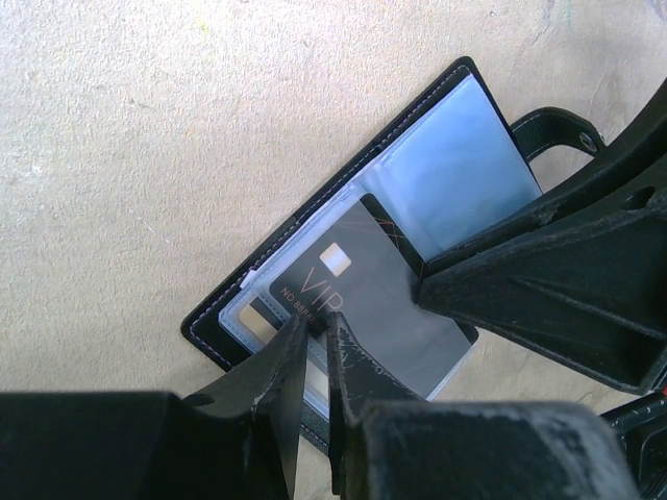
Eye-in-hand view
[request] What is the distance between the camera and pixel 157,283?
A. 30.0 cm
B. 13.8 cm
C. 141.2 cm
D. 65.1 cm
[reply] B
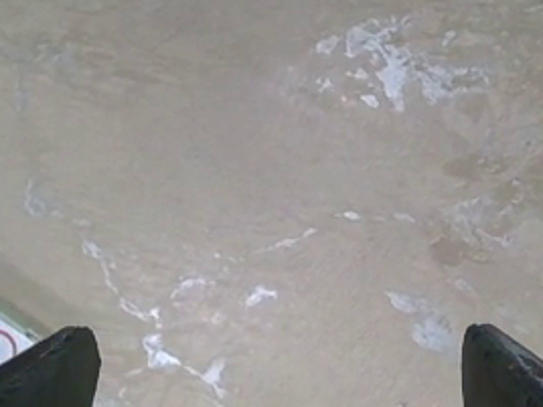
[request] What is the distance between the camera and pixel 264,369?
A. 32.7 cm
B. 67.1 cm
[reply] A
